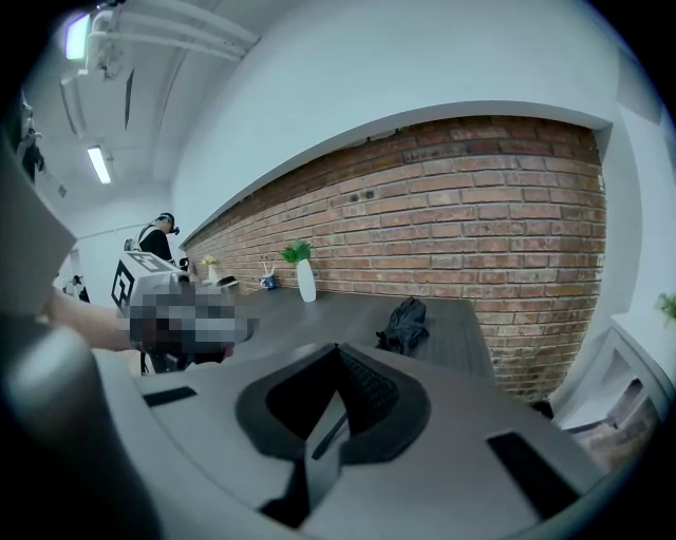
[INFO] the umbrella seen at [406, 325] camera distance: 0.352 m
[INFO] distance from the umbrella seen at [406, 325] to the spot at pixel [429, 257]: 0.338 m
[INFO] range the spot at pixel [474, 180] to the spot at pixel [429, 150]: 0.199 m
[INFO] Euclidean distance the spot at pixel [423, 316] to the spot at pixel [310, 122]: 0.835 m
[INFO] distance camera to the spot at pixel [267, 148]: 0.679 m
